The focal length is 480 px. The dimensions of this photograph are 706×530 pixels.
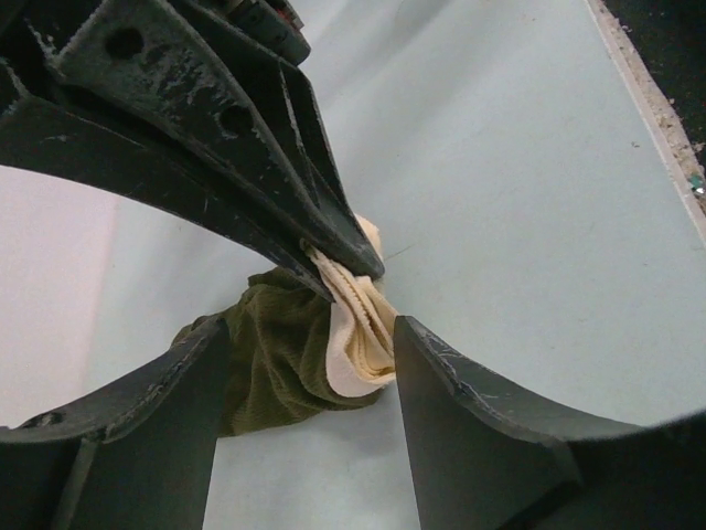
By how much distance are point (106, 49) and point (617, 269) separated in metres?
0.144

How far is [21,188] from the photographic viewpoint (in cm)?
67.8

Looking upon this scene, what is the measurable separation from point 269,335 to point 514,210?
11.4 cm

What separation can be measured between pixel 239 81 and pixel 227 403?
0.621 ft

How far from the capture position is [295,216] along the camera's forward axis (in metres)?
0.141

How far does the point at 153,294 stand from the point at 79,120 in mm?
435

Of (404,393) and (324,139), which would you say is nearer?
(404,393)

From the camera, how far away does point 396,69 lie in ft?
0.856

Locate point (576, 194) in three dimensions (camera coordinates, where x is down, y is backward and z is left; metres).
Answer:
(-0.023, -0.161, -0.073)

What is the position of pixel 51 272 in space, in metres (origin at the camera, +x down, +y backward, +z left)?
(0.011, -0.662, 0.444)

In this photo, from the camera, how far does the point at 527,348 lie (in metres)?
0.159

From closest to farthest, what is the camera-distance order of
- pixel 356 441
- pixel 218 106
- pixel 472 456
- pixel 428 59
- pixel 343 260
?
pixel 472 456
pixel 218 106
pixel 343 260
pixel 356 441
pixel 428 59

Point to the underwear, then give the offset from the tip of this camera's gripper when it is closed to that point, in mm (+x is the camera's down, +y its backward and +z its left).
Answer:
(276, 354), offset (21, -63, 22)

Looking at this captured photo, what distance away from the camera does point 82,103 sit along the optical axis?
98 mm

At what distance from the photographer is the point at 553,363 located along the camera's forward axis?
5.94 inches

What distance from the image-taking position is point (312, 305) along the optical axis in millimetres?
204

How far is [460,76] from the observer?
0.220m

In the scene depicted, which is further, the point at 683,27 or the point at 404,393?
the point at 683,27
